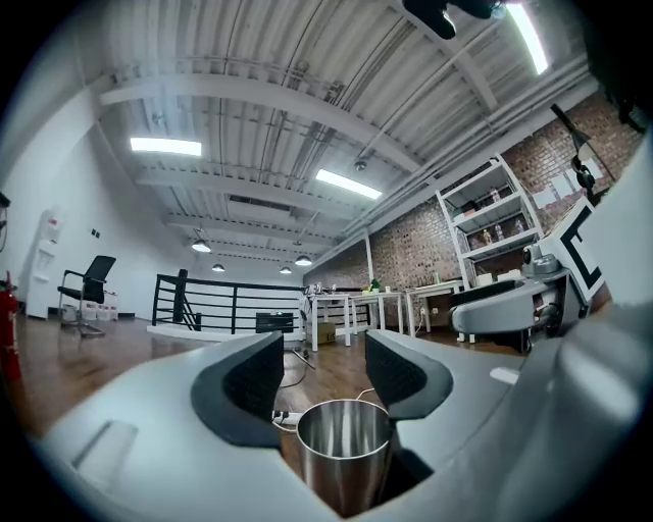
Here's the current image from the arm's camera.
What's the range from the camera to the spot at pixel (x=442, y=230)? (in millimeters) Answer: 2205
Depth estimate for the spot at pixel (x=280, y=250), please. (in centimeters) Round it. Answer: 599
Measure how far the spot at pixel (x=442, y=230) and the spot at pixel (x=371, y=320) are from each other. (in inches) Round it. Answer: 90
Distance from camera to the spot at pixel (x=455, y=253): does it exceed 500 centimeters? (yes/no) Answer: no
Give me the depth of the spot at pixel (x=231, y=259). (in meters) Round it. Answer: 5.31
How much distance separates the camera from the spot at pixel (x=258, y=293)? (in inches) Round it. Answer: 229
